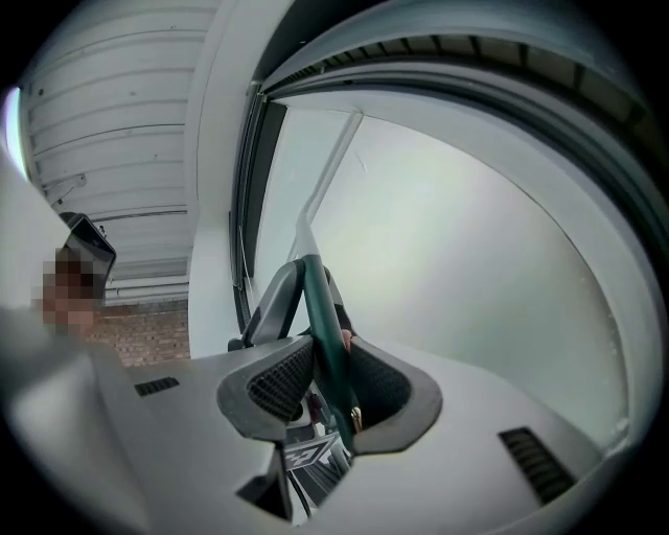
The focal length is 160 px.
(1) Of the spot at pixel column 250, row 302 and the spot at pixel column 331, row 343, which is a longer way from the camera?
Solution: The more distant is the spot at pixel column 250, row 302.
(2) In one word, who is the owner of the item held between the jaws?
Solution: Unknown.
(3) How far away from the viewer does the green handle at column 318, row 315 sit, in meters?
Solution: 0.10 meters or so.
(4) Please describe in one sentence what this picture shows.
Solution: A fisheye view shows a gripper with dark, textured jaws holding a slender green item in front of a large pale panel, with white ceiling panels and part of a brick wall visible to the left.
(5) Under 0.23 meters from the camera, the spot at pixel column 210, row 352? Yes or no?
Solution: No.
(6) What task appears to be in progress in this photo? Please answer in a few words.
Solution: Handling a long tool with the gripper.
